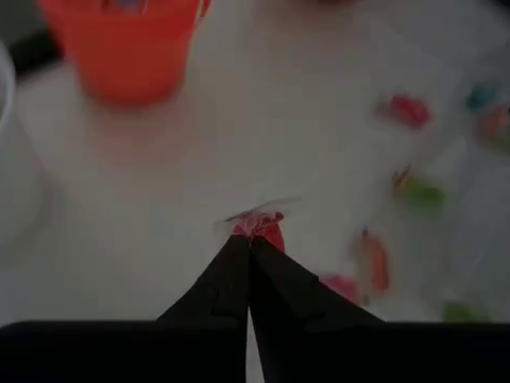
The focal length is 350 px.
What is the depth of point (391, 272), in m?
0.29
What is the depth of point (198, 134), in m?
0.33
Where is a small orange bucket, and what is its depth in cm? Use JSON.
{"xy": [125, 44], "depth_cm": 25.1}
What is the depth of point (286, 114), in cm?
35.3
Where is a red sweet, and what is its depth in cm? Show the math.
Position in the image: (409, 107)
Opposite edges: (396, 96), (425, 125)
Size in the image = √((425 − 396)² + (125 − 96)²) = 41 px
Real size ≈ 4.4 cm
Depth = focal length × real size / size in the image = 350 × 4.4 / 41 = 37.6 cm
